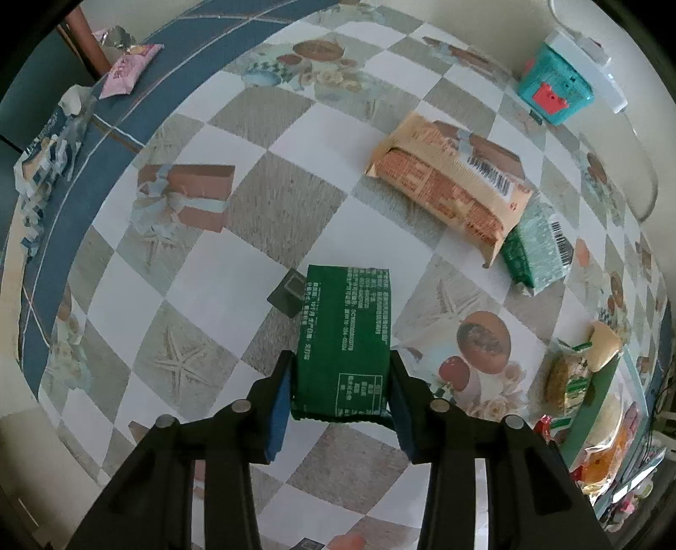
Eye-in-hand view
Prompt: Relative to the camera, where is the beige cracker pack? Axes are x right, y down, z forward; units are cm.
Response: (6.6, -5.9, 12.9)

